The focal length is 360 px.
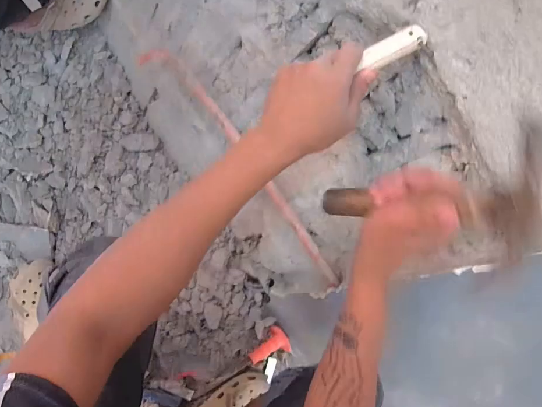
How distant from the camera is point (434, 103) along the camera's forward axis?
15.20 inches

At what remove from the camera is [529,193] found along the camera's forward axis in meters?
0.181

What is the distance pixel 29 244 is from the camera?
61.0 centimetres

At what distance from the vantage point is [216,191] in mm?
310

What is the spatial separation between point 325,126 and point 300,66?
2.61 inches

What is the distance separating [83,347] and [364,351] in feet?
0.868

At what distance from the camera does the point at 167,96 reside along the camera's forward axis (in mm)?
701

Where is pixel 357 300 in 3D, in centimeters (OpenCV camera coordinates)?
(8.7, 9.4, 33.7)

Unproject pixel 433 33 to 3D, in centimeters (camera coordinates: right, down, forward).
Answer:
(17.3, -18.0, 32.0)

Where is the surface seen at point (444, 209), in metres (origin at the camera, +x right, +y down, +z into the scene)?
(0.131, 0.002, 0.248)

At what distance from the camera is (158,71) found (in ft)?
2.226

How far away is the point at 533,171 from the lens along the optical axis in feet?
0.600

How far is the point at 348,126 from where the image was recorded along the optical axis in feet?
1.139

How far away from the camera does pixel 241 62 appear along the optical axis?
1.823 ft
